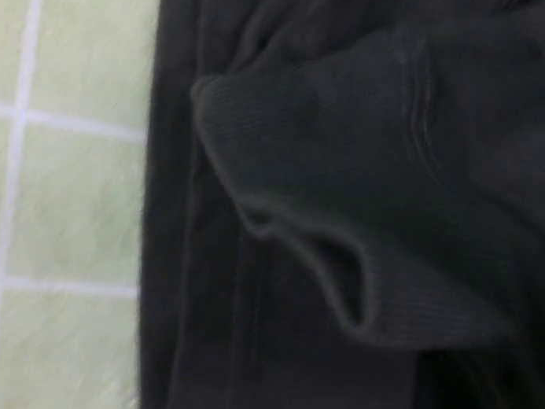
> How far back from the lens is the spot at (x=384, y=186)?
About 176 mm from the camera.
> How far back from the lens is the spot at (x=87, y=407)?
About 176 mm from the camera.
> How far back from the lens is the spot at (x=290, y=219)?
About 154 mm from the camera.
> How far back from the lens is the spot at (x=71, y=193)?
About 168 mm from the camera.
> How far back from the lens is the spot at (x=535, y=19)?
About 188 mm from the camera.
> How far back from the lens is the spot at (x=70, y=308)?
About 172 mm from the camera.
